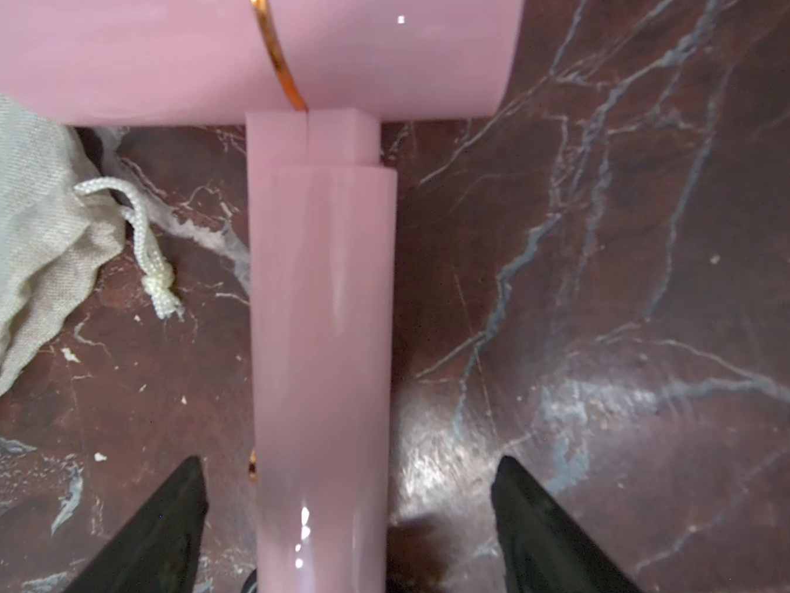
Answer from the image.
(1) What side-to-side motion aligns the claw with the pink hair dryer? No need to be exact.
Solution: Left by 5 mm
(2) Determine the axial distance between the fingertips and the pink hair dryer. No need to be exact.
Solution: 9 mm
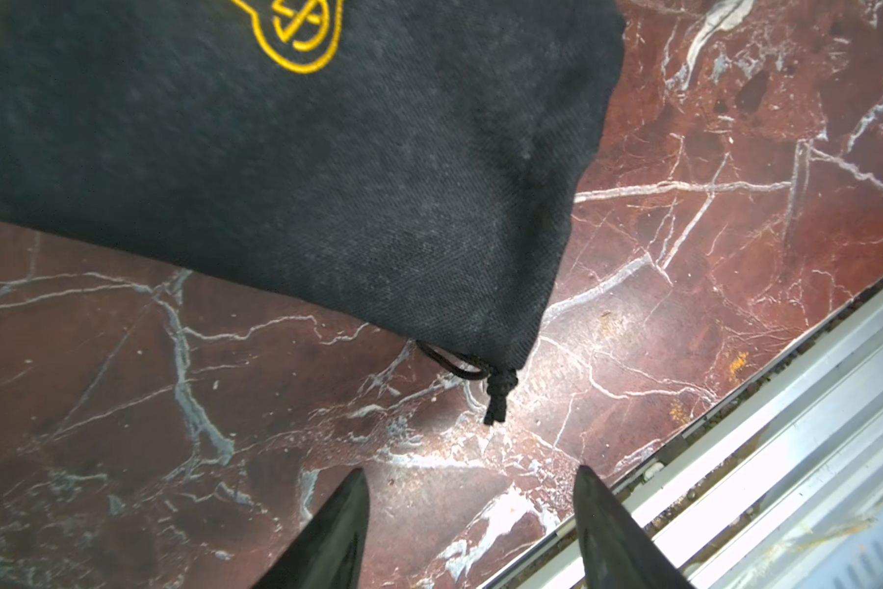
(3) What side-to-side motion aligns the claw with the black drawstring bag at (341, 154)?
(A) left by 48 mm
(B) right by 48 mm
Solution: (A) left by 48 mm
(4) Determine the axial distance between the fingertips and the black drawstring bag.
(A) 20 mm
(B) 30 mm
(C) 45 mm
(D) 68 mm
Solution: (D) 68 mm
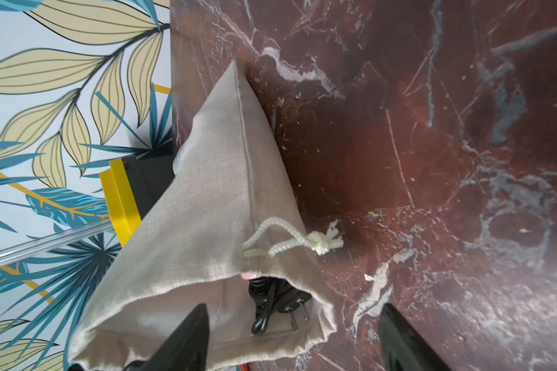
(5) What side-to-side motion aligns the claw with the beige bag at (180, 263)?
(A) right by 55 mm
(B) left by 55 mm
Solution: (B) left by 55 mm
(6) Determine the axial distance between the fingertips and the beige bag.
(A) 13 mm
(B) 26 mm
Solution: (B) 26 mm
